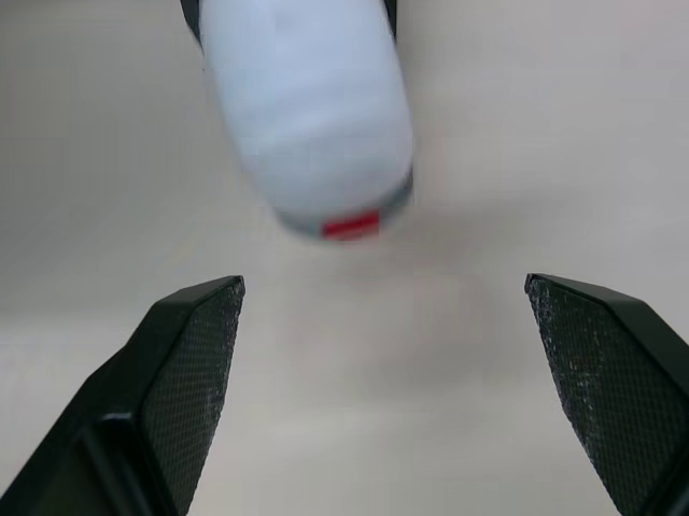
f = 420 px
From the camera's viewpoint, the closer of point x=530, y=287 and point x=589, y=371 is point x=589, y=371.
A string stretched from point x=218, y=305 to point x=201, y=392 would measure 18 millimetres.
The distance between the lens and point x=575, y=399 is 81 millimetres.
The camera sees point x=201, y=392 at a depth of 73 millimetres.
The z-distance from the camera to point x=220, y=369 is 84 millimetres.
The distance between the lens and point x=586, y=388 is 77 millimetres.
